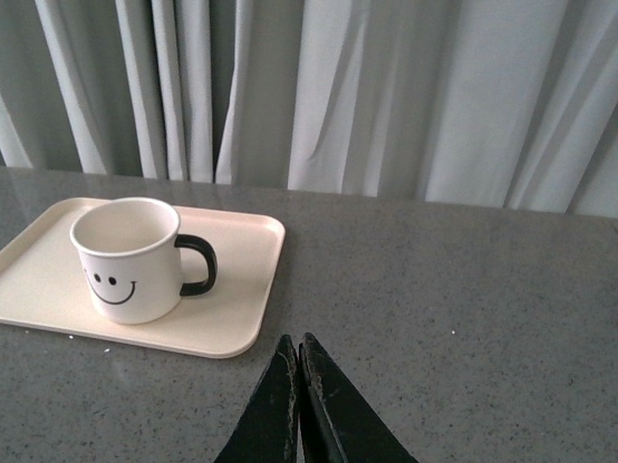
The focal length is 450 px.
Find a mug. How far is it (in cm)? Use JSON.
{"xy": [128, 241], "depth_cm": 44.1}
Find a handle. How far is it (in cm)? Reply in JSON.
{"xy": [185, 241], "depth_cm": 39.2}
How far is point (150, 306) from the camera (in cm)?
40.0
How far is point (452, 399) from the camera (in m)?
0.35
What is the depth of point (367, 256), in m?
0.51
